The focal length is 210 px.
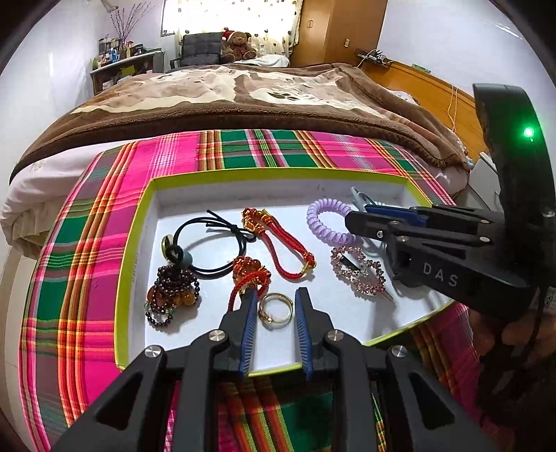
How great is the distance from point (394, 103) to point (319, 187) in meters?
1.06

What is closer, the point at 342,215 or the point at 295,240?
the point at 295,240

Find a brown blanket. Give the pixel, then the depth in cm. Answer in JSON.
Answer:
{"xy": [243, 97], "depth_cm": 58.5}

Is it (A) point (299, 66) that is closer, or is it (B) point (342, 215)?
(B) point (342, 215)

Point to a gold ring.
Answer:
(274,309)

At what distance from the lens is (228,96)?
0.60 metres

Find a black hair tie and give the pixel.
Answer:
(208, 250)

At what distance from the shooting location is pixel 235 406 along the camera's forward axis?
9.2 cm

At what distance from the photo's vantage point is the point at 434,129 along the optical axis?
63.0cm

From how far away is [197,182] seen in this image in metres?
0.17

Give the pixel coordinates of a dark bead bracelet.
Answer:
[173, 295]

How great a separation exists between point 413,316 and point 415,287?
0.03 meters

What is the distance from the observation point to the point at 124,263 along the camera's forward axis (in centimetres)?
10.5

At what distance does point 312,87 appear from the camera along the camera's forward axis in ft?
3.11

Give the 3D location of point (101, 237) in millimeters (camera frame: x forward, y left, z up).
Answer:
(146, 156, 2)

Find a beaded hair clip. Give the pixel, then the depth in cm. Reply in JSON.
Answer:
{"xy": [358, 271], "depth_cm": 15.4}

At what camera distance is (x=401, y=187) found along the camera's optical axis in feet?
0.73

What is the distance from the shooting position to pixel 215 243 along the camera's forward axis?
6.23 inches

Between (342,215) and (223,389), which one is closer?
(223,389)

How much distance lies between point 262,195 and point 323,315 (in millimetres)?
128

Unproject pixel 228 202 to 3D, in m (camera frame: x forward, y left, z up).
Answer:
(0.185, 0.041, 0.033)

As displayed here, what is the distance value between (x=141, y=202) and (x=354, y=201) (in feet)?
0.65
